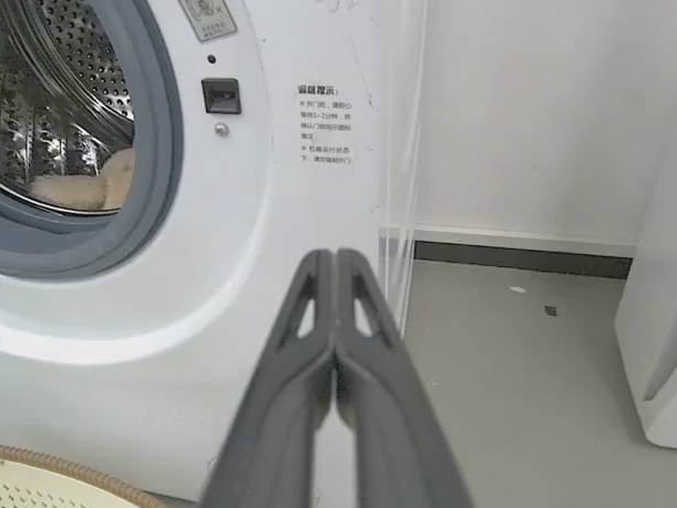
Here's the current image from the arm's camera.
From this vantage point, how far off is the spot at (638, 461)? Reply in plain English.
The spot at (638, 461) is at a depth of 26.0 inches.
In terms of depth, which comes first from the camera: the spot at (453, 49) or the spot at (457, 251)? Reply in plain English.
Measured from the camera, the closer of the spot at (453, 49) and the spot at (457, 251) is the spot at (453, 49).
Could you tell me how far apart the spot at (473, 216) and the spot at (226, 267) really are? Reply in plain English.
In the real scene, the spot at (473, 216) and the spot at (226, 267) are separated by 23.6 inches, point to point.
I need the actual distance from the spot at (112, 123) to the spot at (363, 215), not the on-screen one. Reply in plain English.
The segment joining the spot at (112, 123) and the spot at (363, 215) has a length of 19.4 inches.
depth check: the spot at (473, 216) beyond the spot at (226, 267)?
yes
